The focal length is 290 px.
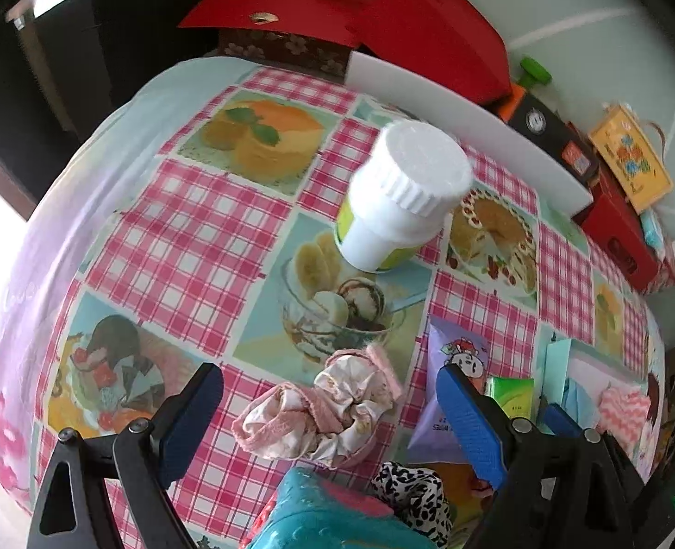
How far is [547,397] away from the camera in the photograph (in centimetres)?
18.4

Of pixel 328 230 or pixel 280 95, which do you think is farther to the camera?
pixel 280 95

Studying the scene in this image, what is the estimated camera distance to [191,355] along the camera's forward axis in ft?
0.517

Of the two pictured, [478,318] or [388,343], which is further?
[478,318]

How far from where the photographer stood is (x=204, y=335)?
0.164m

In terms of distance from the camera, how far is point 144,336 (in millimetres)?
152

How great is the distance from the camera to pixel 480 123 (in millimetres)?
298

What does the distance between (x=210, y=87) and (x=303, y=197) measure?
190mm

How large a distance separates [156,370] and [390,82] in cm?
39.1

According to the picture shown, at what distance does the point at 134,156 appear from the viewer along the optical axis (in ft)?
0.639

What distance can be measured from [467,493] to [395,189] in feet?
0.729

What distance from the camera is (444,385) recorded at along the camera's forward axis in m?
0.101

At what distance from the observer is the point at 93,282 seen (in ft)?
0.494

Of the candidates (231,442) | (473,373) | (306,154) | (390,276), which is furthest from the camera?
(306,154)

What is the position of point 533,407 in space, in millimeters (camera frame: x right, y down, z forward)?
(178, 116, 190)

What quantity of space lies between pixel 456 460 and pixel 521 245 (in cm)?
21.6

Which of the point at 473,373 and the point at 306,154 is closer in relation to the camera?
the point at 473,373

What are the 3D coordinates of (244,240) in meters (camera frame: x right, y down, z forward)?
(-0.065, -0.024, 0.192)

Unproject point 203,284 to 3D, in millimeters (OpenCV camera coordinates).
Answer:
(-89, 6, 174)

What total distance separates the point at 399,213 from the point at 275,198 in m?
0.112

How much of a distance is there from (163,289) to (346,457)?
158 millimetres

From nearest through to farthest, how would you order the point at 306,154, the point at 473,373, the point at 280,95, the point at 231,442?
1. the point at 231,442
2. the point at 473,373
3. the point at 306,154
4. the point at 280,95

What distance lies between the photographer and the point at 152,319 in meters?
0.157
